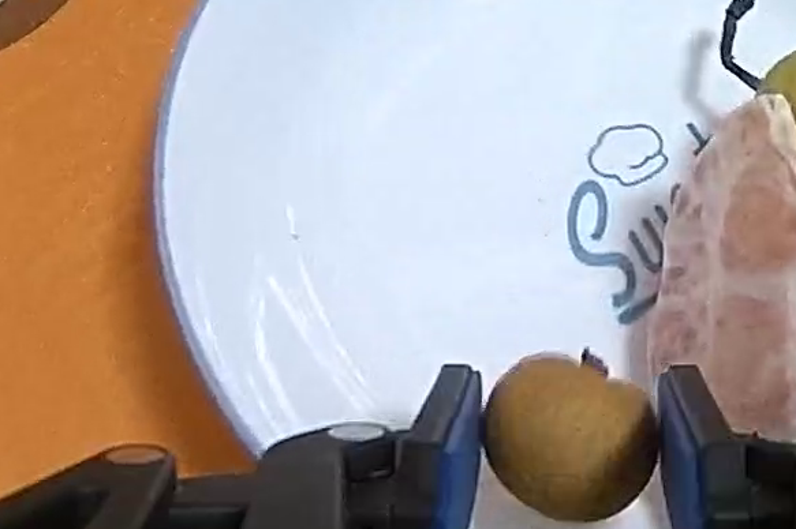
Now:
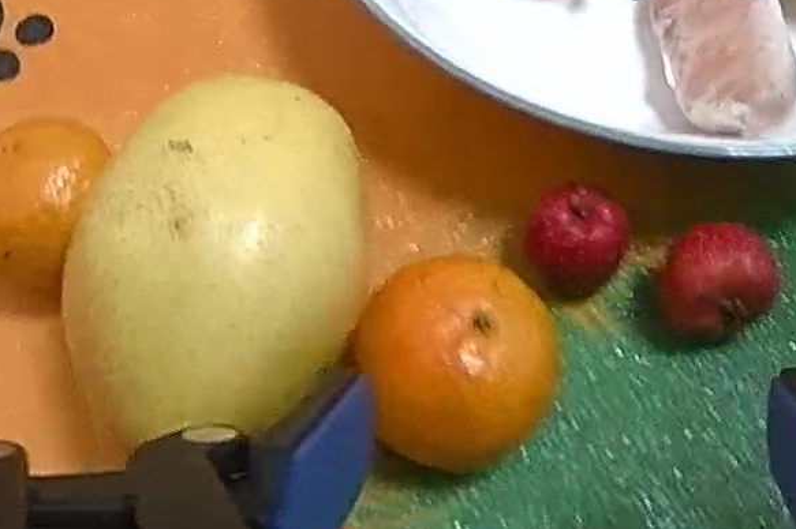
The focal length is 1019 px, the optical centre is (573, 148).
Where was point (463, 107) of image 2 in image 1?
hidden
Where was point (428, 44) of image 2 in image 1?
hidden
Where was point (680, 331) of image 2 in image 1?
out of view
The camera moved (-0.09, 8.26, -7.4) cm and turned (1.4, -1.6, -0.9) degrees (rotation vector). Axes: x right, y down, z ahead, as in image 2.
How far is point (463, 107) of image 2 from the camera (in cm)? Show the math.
In image 1: hidden, so can't triangulate
Depth by eye ≈ 26.1 cm
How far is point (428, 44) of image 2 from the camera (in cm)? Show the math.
In image 1: hidden, so can't triangulate
Depth by eye ≈ 21.9 cm
